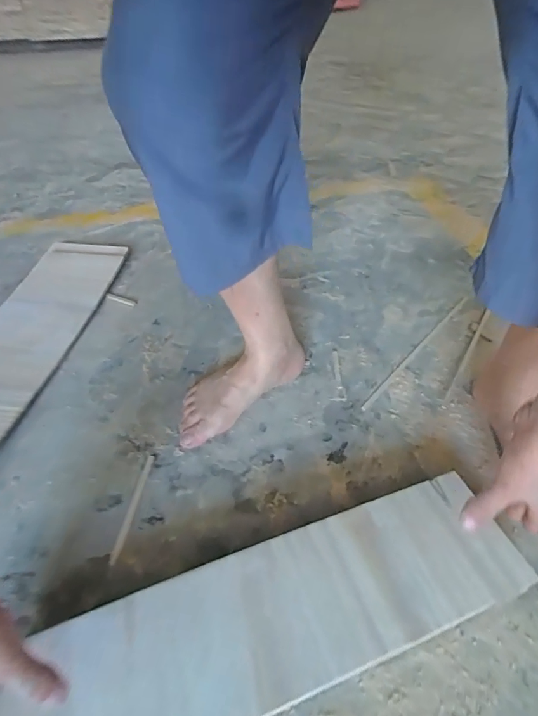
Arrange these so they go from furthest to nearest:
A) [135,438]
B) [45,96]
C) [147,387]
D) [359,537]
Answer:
[45,96], [147,387], [135,438], [359,537]

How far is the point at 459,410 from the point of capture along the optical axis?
27.04 inches

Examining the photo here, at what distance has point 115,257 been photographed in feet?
3.21

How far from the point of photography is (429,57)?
2230 mm

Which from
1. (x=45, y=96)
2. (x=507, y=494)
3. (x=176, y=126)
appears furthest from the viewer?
(x=45, y=96)

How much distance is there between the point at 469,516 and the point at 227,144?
43.2 cm

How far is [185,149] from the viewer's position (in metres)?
0.38

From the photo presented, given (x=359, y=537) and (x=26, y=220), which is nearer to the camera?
(x=359, y=537)

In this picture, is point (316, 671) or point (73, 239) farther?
point (73, 239)

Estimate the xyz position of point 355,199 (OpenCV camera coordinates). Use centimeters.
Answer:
(24.6, -45.0, 121.4)

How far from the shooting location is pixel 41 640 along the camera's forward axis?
0.42 meters

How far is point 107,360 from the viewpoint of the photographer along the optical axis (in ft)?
2.58

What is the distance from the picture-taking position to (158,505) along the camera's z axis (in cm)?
58.9

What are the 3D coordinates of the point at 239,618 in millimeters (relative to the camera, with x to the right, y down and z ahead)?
(-30, 265, 433)

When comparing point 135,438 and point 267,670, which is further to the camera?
point 135,438

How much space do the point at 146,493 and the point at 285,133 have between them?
490 millimetres

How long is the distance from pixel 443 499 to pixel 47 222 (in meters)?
1.15

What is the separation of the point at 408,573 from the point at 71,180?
137.4cm

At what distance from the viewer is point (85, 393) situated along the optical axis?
0.73 metres

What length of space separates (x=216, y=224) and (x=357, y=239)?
2.306 feet

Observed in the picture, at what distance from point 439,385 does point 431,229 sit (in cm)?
52.4

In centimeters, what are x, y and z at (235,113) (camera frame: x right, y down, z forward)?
(-3.0, -21.9, 38.3)

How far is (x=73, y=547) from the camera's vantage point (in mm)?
553
